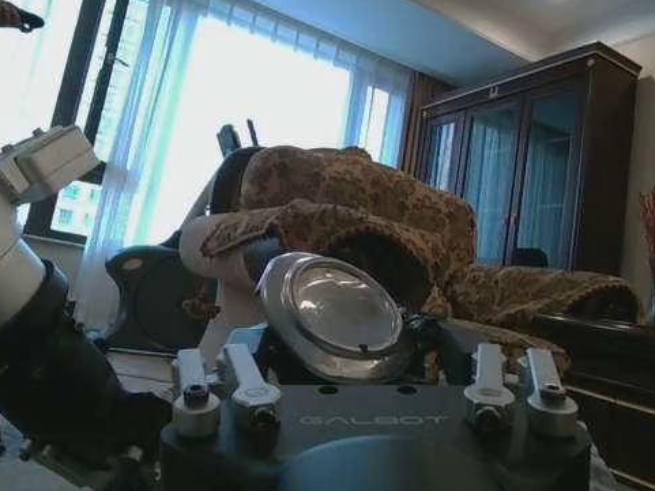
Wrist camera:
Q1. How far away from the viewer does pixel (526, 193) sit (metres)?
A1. The estimated depth of pixel (526, 193) from the camera is 3.24 metres.

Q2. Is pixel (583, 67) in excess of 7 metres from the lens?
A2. no

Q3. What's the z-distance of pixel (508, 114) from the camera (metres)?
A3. The range from the camera to pixel (508, 114) is 3.45 metres.

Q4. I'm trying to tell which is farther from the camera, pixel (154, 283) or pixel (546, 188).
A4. Between pixel (154, 283) and pixel (546, 188), the object deeper in the scene is pixel (546, 188).

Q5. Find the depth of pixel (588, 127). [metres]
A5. Measured from the camera, pixel (588, 127) is 2.90 metres away.

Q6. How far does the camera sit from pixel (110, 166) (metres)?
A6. In this image, the depth of pixel (110, 166) is roughly 3.24 metres.

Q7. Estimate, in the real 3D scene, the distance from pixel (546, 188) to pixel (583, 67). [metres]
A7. The Euclidean distance from pixel (546, 188) to pixel (583, 67) measures 0.71 metres.

